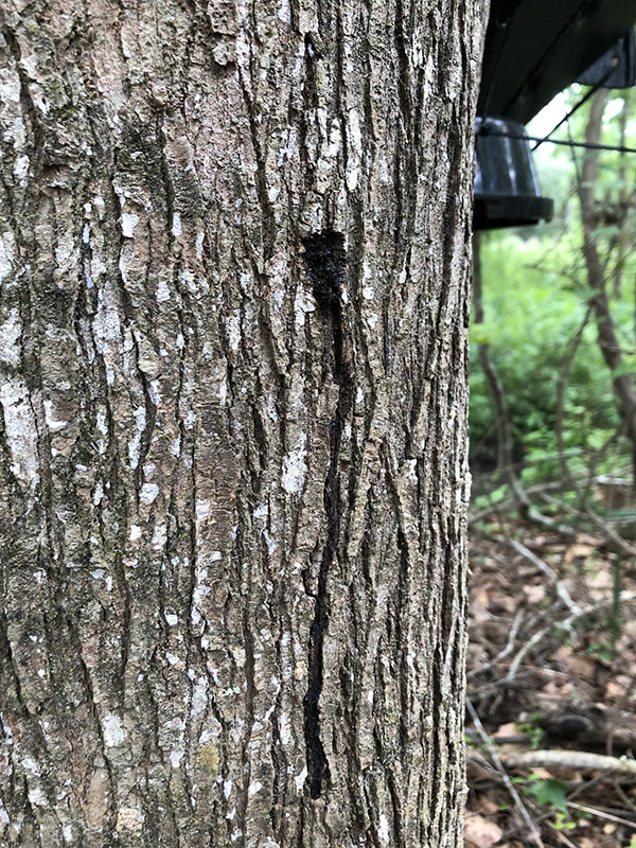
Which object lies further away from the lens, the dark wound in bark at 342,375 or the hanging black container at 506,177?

hanging black container

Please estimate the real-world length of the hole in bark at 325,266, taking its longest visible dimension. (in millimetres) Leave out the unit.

33

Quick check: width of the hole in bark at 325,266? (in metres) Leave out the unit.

0.017

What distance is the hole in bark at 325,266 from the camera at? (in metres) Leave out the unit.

0.335

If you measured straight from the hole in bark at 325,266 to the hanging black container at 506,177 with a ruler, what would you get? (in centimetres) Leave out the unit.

30.4

